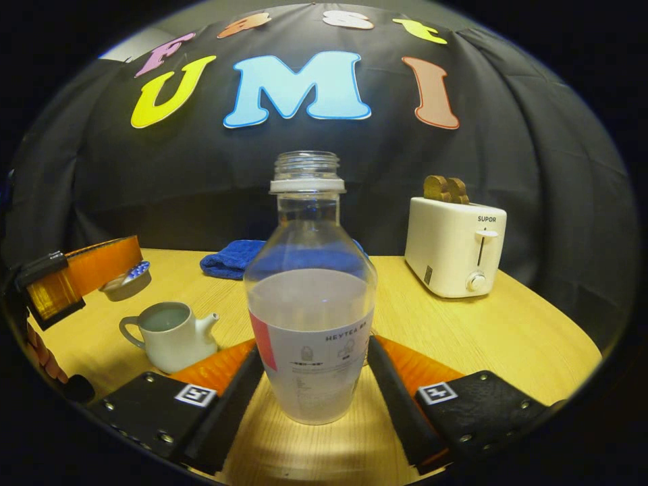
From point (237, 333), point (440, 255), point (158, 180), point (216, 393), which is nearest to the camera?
point (216, 393)

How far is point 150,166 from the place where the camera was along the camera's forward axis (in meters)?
0.42

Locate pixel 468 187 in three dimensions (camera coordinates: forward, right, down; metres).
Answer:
(0.433, 0.362, -0.160)

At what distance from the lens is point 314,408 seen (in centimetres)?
9.1

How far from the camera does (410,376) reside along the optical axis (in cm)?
8.2

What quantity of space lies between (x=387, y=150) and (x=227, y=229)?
420 millimetres

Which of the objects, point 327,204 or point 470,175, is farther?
point 470,175

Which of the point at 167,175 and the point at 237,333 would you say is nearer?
the point at 237,333

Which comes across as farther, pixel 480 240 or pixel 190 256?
pixel 190 256

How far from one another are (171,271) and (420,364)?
0.46 meters

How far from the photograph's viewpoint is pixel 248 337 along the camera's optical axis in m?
0.20

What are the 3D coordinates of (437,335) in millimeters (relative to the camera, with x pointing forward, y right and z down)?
(196, 129, 116)

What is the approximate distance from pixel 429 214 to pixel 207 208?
0.47m

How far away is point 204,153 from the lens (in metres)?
0.41

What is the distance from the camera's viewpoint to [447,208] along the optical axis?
251 mm

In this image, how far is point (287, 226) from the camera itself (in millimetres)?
89

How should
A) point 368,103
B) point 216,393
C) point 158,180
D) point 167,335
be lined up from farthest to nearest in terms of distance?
point 158,180 > point 368,103 > point 167,335 > point 216,393

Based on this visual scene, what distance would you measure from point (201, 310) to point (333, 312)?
0.25m

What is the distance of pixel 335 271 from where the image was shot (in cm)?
8.1

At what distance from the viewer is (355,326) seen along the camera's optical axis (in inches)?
3.20

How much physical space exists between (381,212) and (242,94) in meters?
0.47

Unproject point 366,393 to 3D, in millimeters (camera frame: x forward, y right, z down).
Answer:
(125, 35, 131)

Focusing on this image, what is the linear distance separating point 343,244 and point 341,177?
382 millimetres
